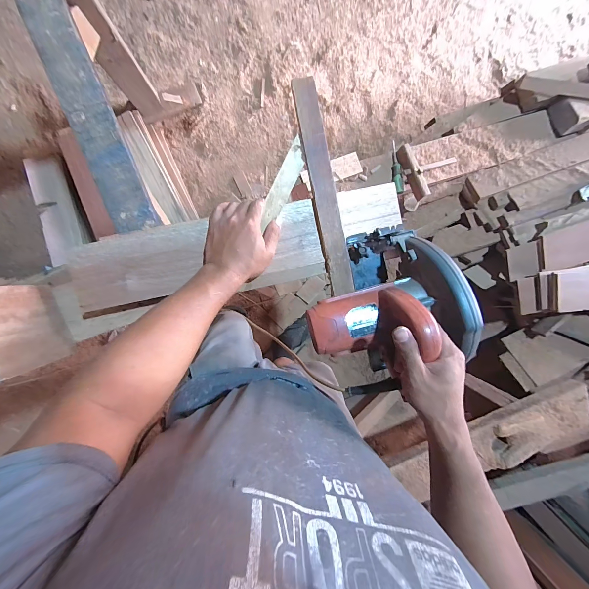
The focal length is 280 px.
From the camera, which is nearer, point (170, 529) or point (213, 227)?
point (170, 529)

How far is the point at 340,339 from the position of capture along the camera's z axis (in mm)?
412

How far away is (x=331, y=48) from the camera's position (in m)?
1.236

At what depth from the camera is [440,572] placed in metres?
0.193

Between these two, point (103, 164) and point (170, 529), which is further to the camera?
point (103, 164)

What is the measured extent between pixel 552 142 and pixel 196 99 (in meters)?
1.443

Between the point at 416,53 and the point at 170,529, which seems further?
the point at 416,53

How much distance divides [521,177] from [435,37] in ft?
2.625

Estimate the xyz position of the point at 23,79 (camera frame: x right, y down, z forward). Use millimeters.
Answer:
(-1064, -846, 1105)

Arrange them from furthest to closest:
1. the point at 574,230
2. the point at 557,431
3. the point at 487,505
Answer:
the point at 574,230, the point at 557,431, the point at 487,505

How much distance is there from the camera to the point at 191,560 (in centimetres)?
14.2

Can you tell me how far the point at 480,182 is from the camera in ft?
3.619

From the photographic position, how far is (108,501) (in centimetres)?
18.9

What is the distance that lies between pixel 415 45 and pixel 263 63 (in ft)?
2.328

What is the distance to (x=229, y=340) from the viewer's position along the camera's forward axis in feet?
2.252

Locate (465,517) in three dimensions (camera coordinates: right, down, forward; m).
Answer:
(0.199, 0.259, 0.326)

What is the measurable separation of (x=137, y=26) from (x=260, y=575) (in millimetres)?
1685

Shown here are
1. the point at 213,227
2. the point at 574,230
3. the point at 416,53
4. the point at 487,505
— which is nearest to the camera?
the point at 487,505

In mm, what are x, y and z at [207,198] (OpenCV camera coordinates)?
(-396, -436, 1282)

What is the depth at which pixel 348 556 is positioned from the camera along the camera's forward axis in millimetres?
179

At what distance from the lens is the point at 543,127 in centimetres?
106.4

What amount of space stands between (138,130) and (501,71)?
1.690 metres

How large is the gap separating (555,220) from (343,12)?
1.226 metres
